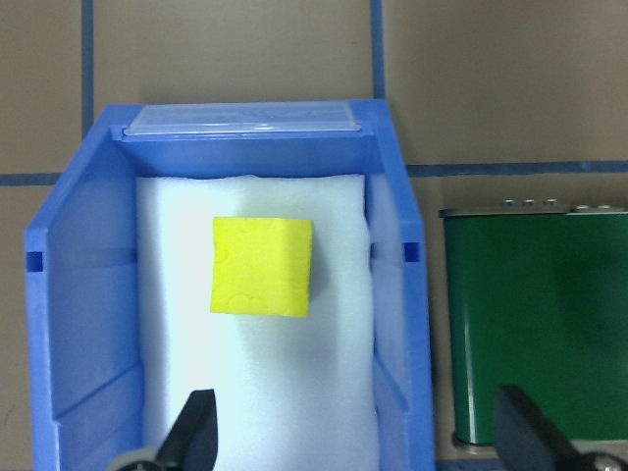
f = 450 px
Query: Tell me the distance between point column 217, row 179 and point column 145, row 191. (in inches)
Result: 2.1in
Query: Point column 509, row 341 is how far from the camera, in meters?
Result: 0.292m
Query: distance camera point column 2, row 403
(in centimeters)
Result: 36.3cm
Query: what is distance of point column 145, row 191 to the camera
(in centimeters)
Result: 33.3cm
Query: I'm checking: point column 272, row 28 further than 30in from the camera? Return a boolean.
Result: false
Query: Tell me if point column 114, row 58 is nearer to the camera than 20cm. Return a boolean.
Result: false
